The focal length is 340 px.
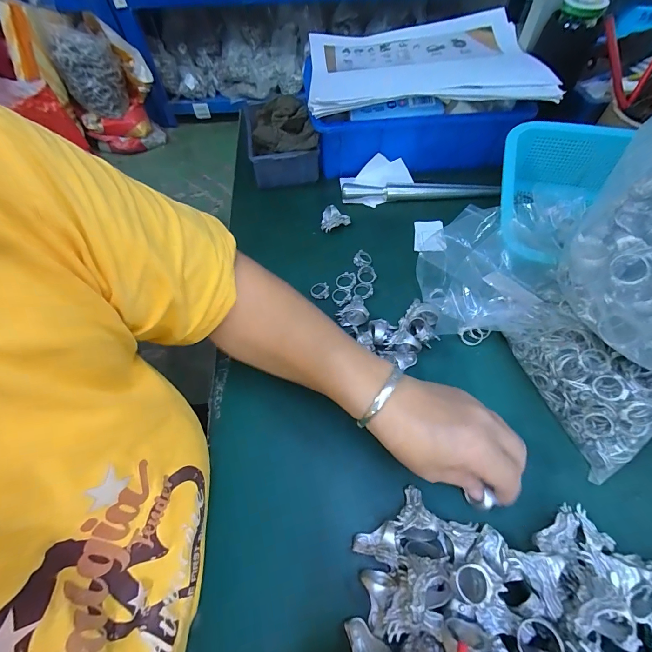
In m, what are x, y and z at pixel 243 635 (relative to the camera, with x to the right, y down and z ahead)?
(-0.060, 0.225, 0.258)

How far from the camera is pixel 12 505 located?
140 mm

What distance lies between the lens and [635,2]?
4.135 feet

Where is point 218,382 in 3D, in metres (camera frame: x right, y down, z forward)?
(-0.109, 0.057, 0.349)

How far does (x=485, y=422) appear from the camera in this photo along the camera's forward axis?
0.791 feet

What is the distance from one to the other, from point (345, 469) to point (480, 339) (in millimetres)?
192

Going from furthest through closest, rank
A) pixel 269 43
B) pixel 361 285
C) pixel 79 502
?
pixel 269 43
pixel 361 285
pixel 79 502

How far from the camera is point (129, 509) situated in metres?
0.189

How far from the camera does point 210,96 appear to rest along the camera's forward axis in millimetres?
2024

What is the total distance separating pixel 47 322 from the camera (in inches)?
5.75

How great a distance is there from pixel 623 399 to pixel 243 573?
0.330 m

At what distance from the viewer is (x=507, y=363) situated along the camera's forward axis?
35.3cm

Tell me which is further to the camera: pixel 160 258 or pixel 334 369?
pixel 334 369

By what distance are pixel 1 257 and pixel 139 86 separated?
243.2cm

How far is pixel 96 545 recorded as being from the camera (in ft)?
0.591

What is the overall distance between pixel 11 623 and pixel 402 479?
244 mm

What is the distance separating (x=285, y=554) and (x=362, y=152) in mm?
478

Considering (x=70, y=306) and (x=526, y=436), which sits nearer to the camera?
(x=70, y=306)

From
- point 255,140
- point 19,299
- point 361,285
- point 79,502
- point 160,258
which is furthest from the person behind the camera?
point 255,140

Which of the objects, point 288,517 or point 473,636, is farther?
point 288,517

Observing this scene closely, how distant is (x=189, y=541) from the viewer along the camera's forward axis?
0.227 m

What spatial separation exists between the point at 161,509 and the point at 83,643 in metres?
0.060

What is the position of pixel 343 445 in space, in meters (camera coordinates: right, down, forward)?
(0.016, 0.107, 0.312)
